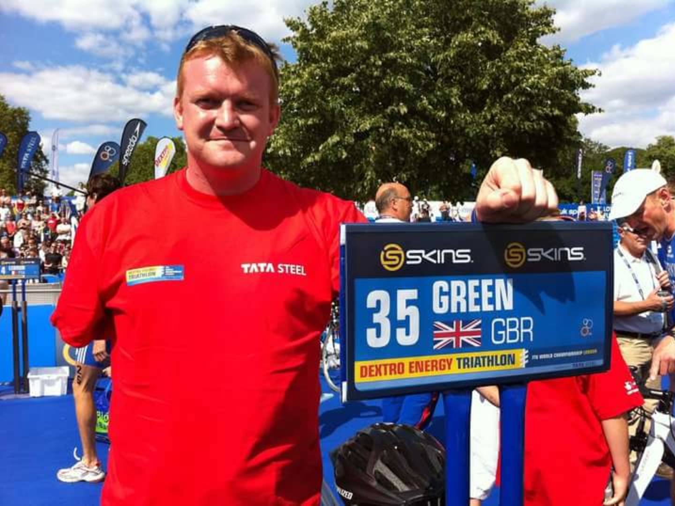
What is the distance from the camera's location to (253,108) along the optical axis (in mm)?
1384

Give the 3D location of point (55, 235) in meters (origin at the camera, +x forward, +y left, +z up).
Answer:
(20.57, 10.00, 0.61)

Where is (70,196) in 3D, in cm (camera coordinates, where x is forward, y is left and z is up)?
(3551, 1634, 344)

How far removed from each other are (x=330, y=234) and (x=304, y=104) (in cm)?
1630

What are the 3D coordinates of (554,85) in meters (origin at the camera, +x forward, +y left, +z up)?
(18.43, -6.90, 5.32)

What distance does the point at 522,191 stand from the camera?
1.10 meters

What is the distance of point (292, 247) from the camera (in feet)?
4.62

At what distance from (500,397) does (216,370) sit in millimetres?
618

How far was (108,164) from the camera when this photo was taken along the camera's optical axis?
48.8 ft

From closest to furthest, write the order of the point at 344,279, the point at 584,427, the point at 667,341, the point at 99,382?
the point at 344,279
the point at 584,427
the point at 667,341
the point at 99,382

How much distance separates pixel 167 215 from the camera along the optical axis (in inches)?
54.8

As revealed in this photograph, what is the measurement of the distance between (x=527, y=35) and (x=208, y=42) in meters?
20.6

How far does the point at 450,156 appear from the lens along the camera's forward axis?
19.3 meters

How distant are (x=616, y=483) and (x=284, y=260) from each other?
136 centimetres

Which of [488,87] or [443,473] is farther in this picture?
[488,87]

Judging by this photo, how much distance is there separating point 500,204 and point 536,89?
18503mm

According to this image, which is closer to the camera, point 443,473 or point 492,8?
point 443,473

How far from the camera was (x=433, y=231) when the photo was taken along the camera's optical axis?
1.10m

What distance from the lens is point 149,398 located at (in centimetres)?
131

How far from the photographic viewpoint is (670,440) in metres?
3.19

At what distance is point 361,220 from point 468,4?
1972 centimetres

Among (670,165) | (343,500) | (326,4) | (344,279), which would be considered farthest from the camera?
(670,165)

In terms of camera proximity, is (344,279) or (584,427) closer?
(344,279)
